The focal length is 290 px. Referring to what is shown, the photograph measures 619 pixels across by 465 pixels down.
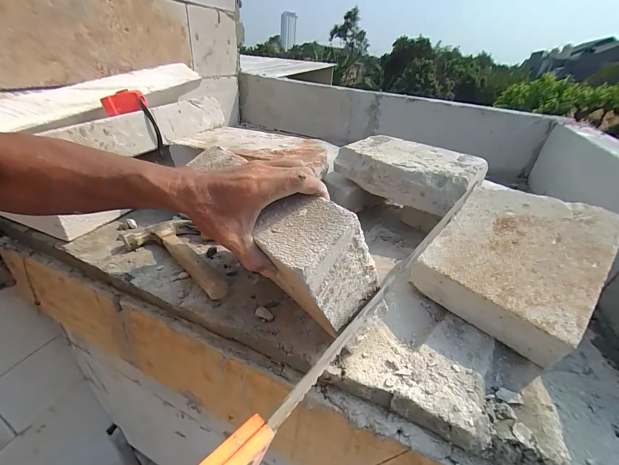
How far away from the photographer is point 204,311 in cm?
42.1

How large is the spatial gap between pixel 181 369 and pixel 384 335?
0.352 meters

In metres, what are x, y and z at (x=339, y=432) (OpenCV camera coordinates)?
(0.041, 0.266, 0.380)

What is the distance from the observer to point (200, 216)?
0.258m

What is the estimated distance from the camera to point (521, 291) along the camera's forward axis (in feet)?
1.204

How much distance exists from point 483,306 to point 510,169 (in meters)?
0.851

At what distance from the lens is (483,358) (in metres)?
0.371

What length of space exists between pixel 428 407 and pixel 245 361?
0.241 metres

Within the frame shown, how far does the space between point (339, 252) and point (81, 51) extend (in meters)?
0.830

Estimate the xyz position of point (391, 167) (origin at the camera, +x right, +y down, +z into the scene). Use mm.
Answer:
(166, -132, 580)

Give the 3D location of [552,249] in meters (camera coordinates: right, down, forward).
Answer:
(0.345, 0.025, 0.404)

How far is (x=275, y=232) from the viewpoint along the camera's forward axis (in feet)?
0.844

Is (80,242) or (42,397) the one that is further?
(42,397)

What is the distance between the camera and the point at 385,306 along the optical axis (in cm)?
36.6

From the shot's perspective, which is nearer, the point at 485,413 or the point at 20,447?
the point at 485,413

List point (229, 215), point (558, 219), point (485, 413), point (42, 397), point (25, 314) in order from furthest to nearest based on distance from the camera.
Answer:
point (42, 397), point (25, 314), point (558, 219), point (485, 413), point (229, 215)

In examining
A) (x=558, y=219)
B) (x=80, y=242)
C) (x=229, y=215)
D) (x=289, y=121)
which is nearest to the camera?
(x=229, y=215)

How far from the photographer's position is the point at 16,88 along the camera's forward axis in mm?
582

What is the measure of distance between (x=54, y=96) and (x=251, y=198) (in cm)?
66.0

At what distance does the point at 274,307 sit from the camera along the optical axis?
1.406 feet

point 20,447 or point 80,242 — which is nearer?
point 80,242

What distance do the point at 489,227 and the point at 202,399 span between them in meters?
0.554

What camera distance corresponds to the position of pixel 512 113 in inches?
37.39
